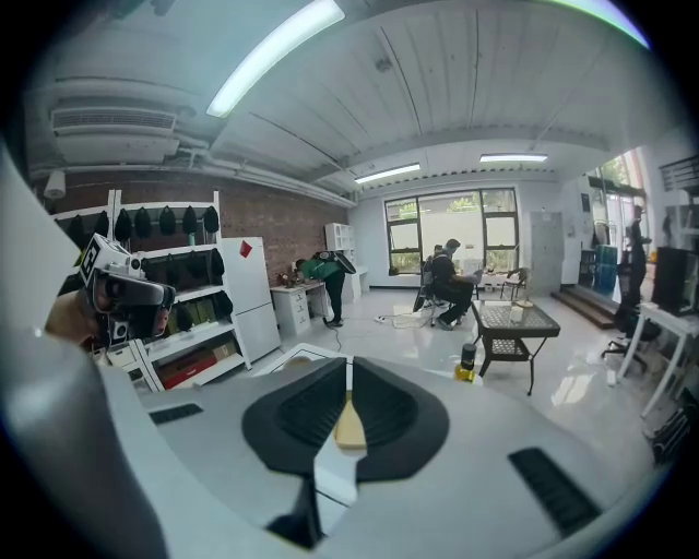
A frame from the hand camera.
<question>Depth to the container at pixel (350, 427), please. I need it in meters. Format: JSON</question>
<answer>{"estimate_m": 0.34}</answer>
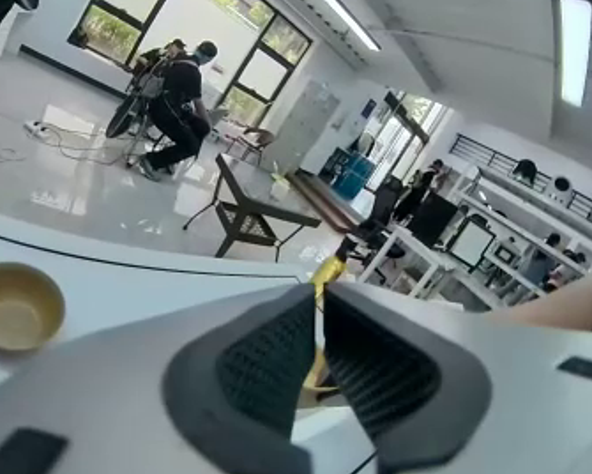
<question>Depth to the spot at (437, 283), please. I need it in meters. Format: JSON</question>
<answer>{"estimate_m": 2.66}</answer>
